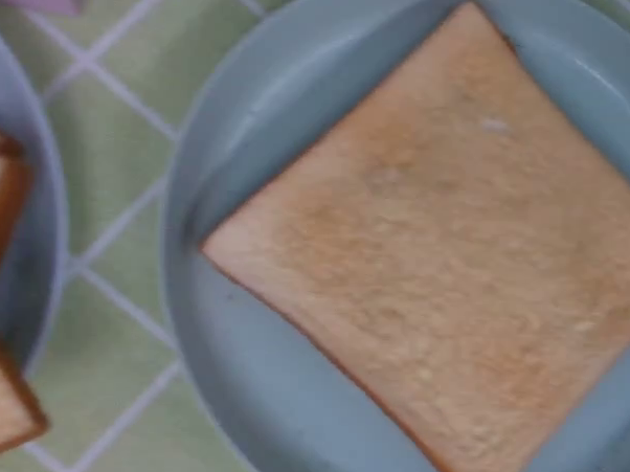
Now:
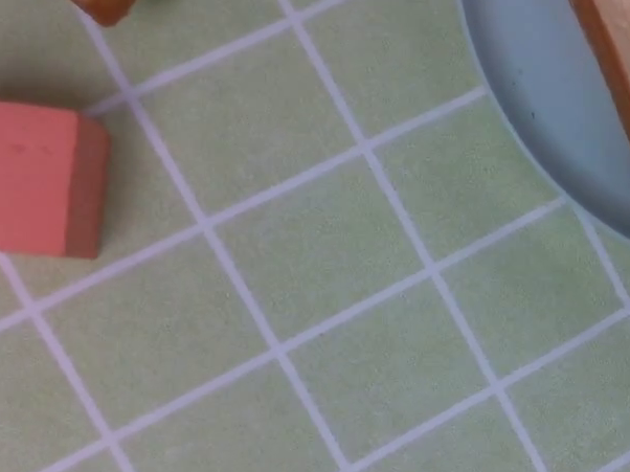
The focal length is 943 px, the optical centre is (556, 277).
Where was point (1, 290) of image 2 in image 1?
out of view
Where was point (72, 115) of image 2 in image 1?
out of view
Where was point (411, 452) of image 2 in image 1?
out of view
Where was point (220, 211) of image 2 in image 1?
out of view
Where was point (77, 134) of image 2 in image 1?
out of view
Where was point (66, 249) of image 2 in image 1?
out of view
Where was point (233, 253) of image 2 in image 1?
out of view
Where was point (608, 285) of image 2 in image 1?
out of view
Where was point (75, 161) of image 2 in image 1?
out of view
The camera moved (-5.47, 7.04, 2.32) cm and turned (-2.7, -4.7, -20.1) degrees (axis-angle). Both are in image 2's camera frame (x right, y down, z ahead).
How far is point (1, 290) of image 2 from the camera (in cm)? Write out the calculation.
Same point in image 1: out of view, so can't triangulate
Depth by eye ≈ 24.5 cm
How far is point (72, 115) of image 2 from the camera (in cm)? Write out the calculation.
Same point in image 1: out of view, so can't triangulate
Depth by eye ≈ 22.1 cm
